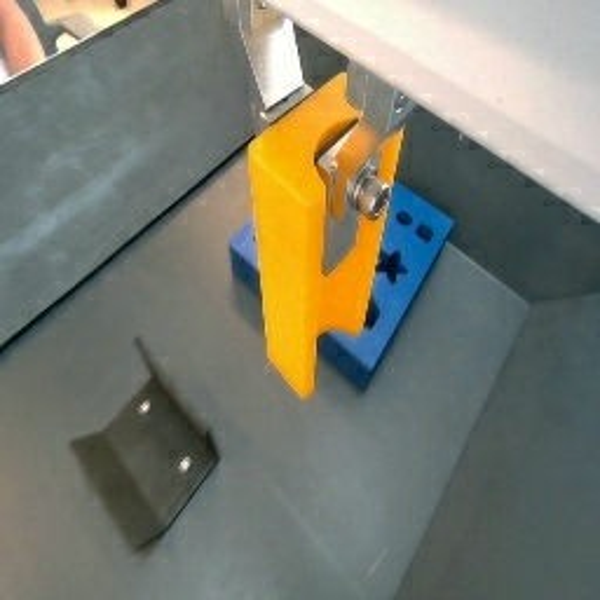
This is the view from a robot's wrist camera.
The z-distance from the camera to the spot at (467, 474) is 40.2 cm.
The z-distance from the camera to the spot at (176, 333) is 49.1 cm.
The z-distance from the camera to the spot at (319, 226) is 12.2 cm.
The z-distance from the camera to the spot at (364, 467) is 42.1 cm.
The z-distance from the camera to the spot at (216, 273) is 53.6 cm.
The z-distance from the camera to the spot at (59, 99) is 50.7 cm.
